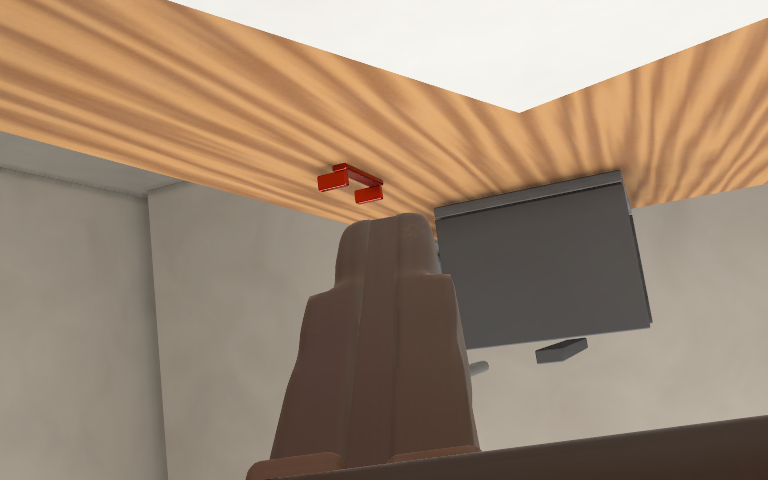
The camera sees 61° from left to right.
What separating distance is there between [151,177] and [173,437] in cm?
123.2

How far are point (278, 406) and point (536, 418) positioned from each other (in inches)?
44.25

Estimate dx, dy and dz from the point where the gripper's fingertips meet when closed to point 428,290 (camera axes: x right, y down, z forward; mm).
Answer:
(6, 6, -37)

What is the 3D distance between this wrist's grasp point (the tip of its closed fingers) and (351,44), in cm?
21.5

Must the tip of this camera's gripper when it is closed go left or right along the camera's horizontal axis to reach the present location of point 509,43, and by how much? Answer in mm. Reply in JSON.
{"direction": "right", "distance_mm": 68}

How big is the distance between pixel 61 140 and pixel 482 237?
47.8 centimetres

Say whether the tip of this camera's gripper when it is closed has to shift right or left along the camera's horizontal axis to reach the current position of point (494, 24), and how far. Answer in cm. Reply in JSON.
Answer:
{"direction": "right", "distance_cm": 5.5}

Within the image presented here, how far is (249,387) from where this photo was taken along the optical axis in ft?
9.627

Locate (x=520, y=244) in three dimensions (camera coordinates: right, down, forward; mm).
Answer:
(158, 5, 752)

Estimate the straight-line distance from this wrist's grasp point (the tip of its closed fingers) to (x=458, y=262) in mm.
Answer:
632

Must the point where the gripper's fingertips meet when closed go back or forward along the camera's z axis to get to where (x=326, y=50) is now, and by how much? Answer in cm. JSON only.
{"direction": "forward", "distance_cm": 19.0}

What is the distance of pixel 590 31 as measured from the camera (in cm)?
36.1

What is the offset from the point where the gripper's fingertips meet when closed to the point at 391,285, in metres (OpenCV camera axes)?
(-0.001, 0.005, -0.032)

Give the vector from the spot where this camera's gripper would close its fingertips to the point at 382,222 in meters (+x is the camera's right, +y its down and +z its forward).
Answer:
(-0.002, -0.007, -0.007)

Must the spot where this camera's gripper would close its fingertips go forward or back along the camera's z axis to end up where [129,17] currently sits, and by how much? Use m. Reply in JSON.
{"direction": "forward", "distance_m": 0.140}

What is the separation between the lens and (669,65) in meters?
0.435

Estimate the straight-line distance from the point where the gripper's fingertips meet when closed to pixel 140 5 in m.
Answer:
0.200

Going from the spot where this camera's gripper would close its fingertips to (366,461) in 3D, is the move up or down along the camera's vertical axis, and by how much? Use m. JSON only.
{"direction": "down", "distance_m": 0.025}

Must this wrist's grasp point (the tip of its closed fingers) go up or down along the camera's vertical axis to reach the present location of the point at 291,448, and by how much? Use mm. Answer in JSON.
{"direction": "down", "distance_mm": 25}

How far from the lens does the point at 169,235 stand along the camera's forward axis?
319.6 cm
